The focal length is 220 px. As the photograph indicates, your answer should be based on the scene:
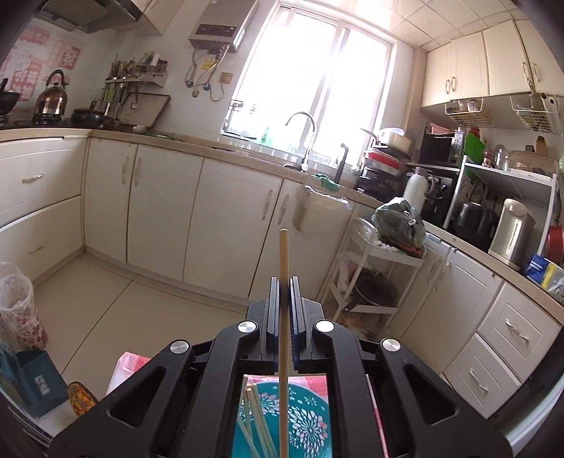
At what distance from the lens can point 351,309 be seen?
82.5cm

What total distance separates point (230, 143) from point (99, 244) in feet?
3.591

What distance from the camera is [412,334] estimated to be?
2.641ft

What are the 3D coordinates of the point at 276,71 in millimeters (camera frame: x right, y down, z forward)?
(-32, -1170, 1303)

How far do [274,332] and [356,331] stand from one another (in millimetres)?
1008

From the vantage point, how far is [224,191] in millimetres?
947

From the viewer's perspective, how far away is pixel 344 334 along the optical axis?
0.242 feet

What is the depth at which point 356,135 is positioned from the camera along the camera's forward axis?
1493 mm

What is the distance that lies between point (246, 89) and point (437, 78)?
1.511 meters

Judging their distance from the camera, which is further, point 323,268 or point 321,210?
point 323,268

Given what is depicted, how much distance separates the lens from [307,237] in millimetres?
1036

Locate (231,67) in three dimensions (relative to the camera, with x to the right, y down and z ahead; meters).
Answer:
(-0.349, -1.143, 1.196)

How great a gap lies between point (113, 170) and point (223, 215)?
66.2 centimetres

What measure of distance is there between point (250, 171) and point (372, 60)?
153.6 cm

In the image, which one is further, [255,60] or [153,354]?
[255,60]

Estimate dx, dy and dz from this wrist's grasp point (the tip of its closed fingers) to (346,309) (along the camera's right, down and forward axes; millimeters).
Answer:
(267, 292, 676)

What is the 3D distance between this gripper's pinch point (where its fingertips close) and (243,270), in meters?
0.980

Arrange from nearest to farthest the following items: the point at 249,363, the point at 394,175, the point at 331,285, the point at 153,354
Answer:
the point at 249,363 < the point at 153,354 < the point at 331,285 < the point at 394,175

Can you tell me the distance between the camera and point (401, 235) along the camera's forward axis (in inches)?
30.97

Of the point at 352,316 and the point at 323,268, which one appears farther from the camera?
the point at 323,268

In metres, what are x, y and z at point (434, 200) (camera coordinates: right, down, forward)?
(0.903, -0.167, 1.038)

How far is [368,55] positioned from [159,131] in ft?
5.856

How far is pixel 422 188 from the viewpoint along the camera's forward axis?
40.29 inches

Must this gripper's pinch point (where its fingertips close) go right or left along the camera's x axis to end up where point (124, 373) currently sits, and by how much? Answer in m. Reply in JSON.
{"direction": "left", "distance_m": 0.266}

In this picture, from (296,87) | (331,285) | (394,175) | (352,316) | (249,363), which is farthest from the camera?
(296,87)

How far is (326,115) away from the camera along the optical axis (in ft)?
4.726

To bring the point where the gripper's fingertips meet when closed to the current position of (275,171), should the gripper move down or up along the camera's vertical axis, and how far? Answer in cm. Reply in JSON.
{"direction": "up", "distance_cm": 28.9}
